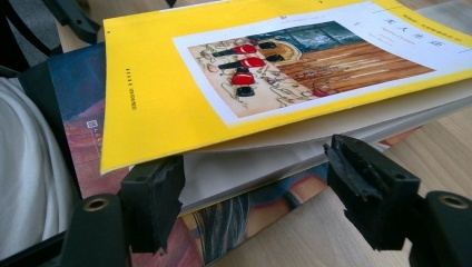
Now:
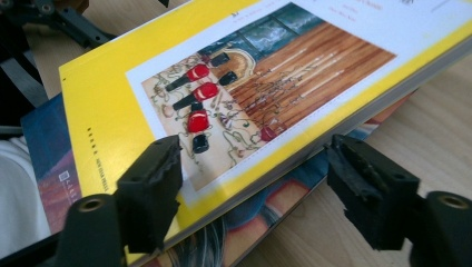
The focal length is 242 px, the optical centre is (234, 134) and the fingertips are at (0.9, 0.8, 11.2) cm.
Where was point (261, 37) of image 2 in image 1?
[307, 38]
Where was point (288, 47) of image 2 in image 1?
[333, 50]
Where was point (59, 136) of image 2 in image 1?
[89, 85]
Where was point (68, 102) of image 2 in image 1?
[110, 48]
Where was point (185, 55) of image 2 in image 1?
[233, 36]
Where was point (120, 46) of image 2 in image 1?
[169, 17]
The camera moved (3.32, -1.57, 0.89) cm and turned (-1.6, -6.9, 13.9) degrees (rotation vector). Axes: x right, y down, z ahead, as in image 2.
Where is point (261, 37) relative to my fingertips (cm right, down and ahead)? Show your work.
Match in image 1: (307, 38)
Lens distortion: small
Corrected for the turn = (307, 38) rotated by (1.6, 6.9, -13.9) degrees = (313, 7)
Disparity in x = 313 - 261 = 52 px
Pixels from centre = 313 - 234 = 79 px
Depth = (focal length · move right - pixels from centre · move ahead) / disparity = (242 · 3.32 - 79 · 0.89) / 52 = (803.44 - 70.31) / 52 = 733.13 / 52 = 14.1 cm
Right of the camera = (x - centre x) · depth / focal length = (261 - 234) · 14.1 / 242 = 1.6 cm
Down from the camera = (y - centre y) · depth / focal length = (37 - 134) · 14.1 / 242 = -5.7 cm
From the fingertips = (right, down, depth) - fingertips = (1.6, -5.7, 14.1) - (0.9, 0.8, 11.2) = (0.7, -6.5, 2.9) cm
Between the fingers? no
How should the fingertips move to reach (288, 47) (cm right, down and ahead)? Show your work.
Match in image 1: (333, 50)
Lens distortion: small
Corrected for the turn = (333, 50) rotated by (1.6, 6.9, -13.9) degrees = (344, 11)
Disparity in x = 344 - 288 = 56 px
Pixels from centre = 344 - 234 = 110 px
Depth = (focal length · move right - pixels from centre · move ahead) / disparity = (242 · 3.32 - 110 · 0.89) / 56 = (803.44 - 97.9) / 56 = 705.54 / 56 = 12.6 cm
Right of the camera = (x - centre x) · depth / focal length = (288 - 234) · 12.6 / 242 = 2.8 cm
Down from the camera = (y - centre y) · depth / focal length = (47 - 134) · 12.6 / 242 = -4.5 cm
From the fingertips = (right, down, depth) - fingertips = (2.8, -4.5, 12.6) - (0.9, 0.8, 11.2) = (1.9, -5.3, 1.4) cm
Between the fingers? no
